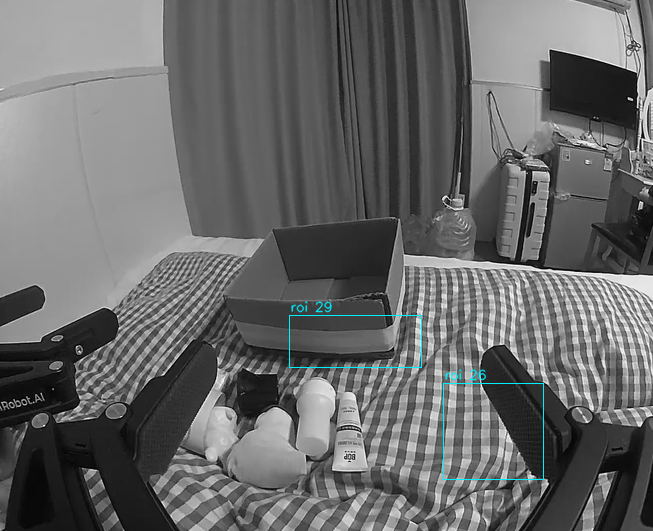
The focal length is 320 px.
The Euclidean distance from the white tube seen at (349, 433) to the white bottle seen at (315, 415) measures 1.7 inches.
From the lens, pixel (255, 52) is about 46.4 inches away.
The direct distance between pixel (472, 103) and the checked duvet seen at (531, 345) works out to 80.3 inches.
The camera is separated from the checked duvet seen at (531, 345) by 13.5 inches.
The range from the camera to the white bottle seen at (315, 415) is 12.3 inches.
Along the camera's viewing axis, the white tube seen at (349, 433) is 11.5 inches out.
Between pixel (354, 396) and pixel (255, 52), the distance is 56.1 inches.
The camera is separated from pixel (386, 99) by 81.6 inches.
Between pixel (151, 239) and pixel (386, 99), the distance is 75.8 inches.
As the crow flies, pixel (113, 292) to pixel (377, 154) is 81.1 inches.
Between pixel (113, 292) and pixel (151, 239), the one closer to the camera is pixel (113, 292).
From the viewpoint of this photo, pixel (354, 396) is 13.8 inches away.
